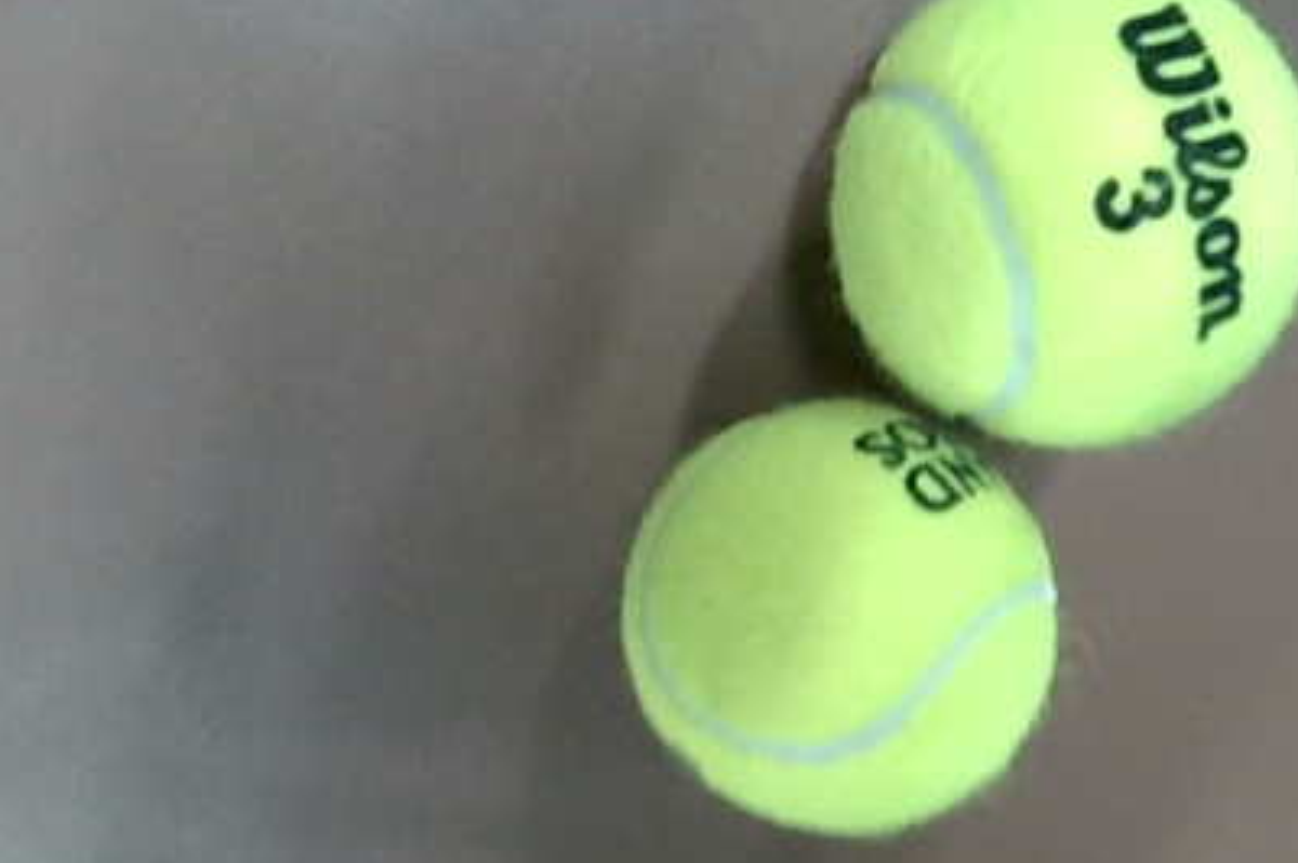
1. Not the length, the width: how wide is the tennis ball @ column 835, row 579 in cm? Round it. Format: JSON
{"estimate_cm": 7}
